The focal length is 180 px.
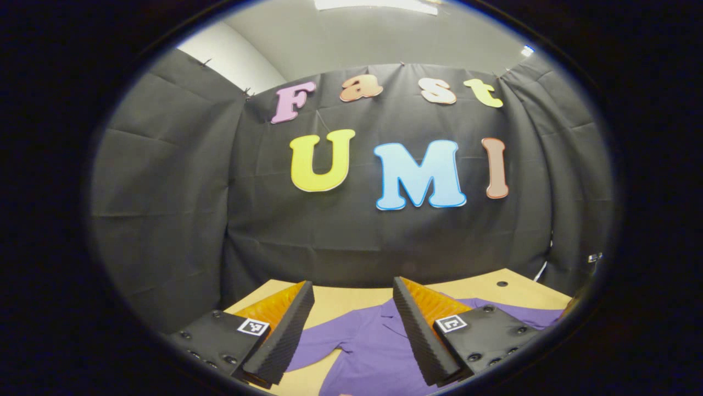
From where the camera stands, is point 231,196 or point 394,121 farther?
point 231,196

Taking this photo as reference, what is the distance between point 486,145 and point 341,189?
78.4cm

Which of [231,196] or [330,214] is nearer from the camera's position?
[330,214]

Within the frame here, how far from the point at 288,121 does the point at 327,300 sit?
1.176 m

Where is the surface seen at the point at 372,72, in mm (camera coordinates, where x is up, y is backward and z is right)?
(1033, -934, 148)

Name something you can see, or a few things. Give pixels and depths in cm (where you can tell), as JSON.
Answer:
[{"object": "purple ribbed garment", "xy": [373, 346]}, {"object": "light wooden table", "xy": [351, 300], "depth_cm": 57.7}]

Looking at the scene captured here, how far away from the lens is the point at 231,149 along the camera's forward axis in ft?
3.727

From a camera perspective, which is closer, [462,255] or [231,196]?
[462,255]

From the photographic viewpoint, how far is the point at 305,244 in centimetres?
81.4

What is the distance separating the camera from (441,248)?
67.0cm

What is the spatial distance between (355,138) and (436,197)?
51.4 centimetres

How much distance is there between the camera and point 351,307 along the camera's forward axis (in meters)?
0.519

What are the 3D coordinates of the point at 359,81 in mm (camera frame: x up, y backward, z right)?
(941, -957, 56)

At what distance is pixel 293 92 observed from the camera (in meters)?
1.096

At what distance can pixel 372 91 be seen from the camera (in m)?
0.912

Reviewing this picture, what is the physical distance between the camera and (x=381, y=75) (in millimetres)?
910

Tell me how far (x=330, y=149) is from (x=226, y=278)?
1168 millimetres

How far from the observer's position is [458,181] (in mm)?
676
